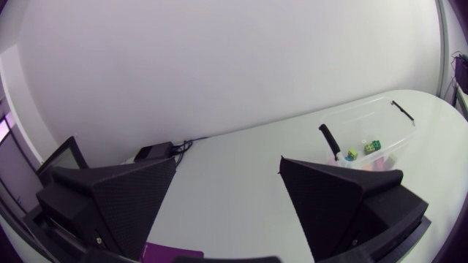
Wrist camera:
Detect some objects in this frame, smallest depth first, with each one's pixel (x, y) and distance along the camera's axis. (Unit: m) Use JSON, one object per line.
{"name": "green toy block", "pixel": [352, 153], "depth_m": 0.408}
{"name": "black cable", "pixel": [179, 150], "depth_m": 0.835}

